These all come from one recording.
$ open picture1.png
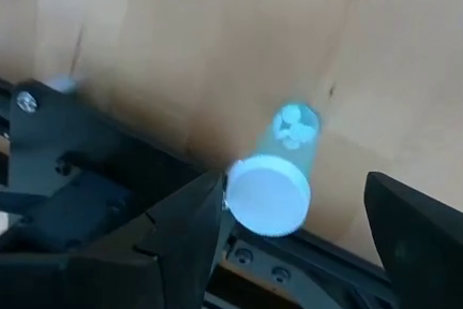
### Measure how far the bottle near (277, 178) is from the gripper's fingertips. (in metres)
0.005 m.

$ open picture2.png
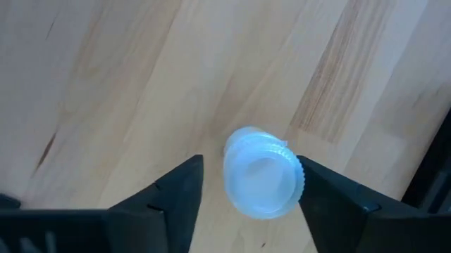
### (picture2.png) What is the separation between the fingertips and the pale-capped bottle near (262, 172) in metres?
0.016 m.

